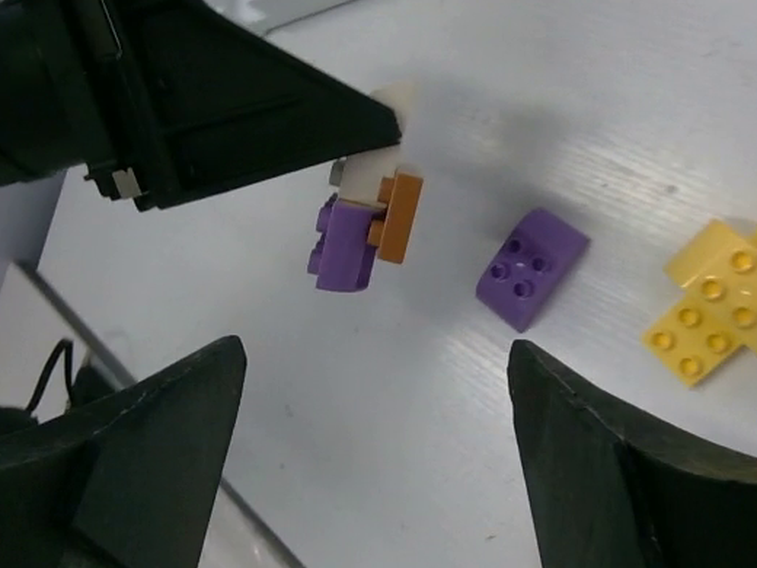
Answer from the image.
Pick the item nearer the photo's right edge: the purple lego at pixel (543,246) or the yellow brick at pixel (689,340)? the yellow brick
Would turning the camera to the left make the yellow brick at pixel (689,340) drift toward the edge of the frame? yes
